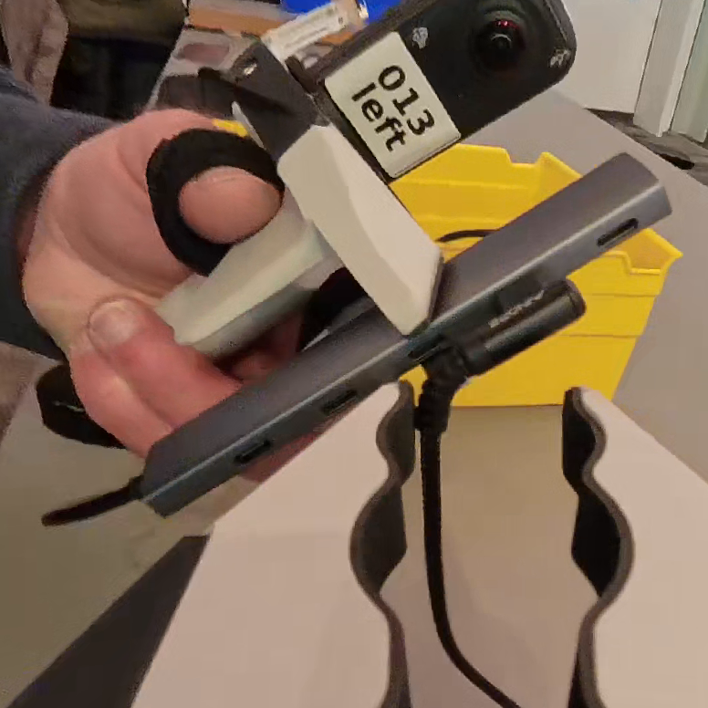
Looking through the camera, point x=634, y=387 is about 46.7 cm away.
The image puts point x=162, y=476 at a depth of 16.5 cm.
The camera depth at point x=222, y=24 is 173.6 cm.
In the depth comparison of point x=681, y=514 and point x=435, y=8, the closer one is point x=681, y=514.
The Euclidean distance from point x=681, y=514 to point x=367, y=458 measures 4.6 cm.
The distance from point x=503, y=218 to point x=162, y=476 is 45.2 cm.
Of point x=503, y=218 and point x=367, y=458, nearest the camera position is point x=367, y=458.
